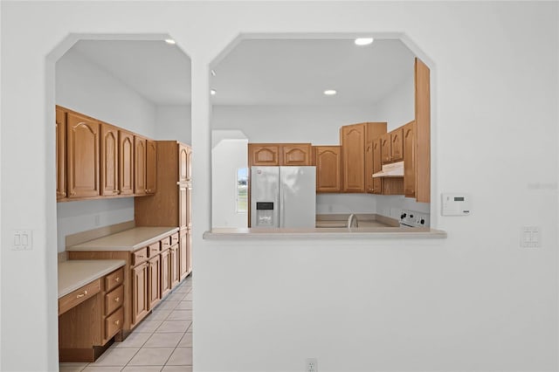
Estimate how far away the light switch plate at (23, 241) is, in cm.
200.0
